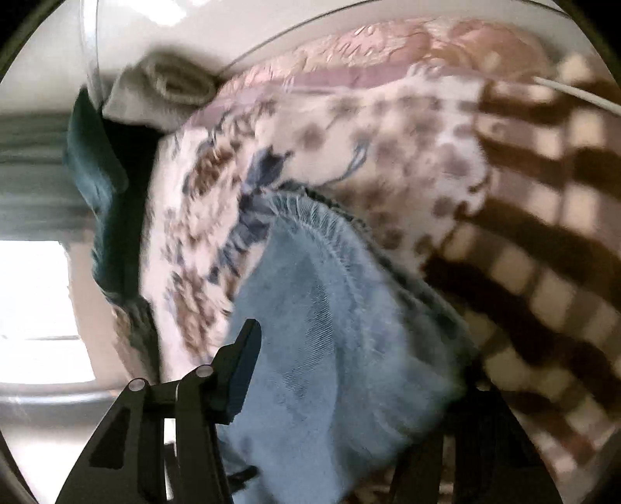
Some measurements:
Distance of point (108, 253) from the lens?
About 601 millimeters.
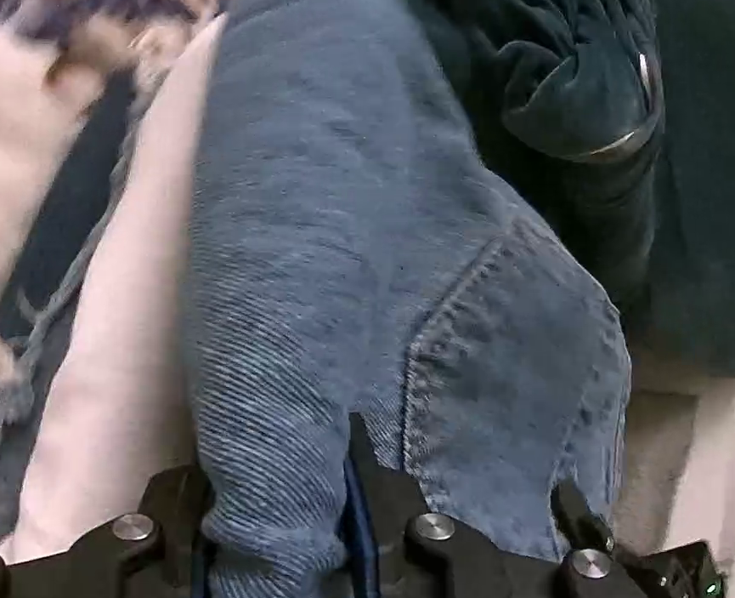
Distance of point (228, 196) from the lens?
About 109 millimeters.
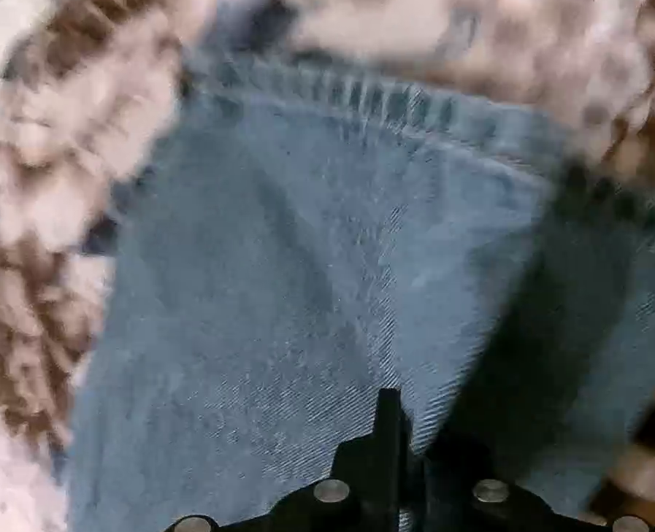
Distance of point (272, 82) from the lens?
About 191 millimeters.
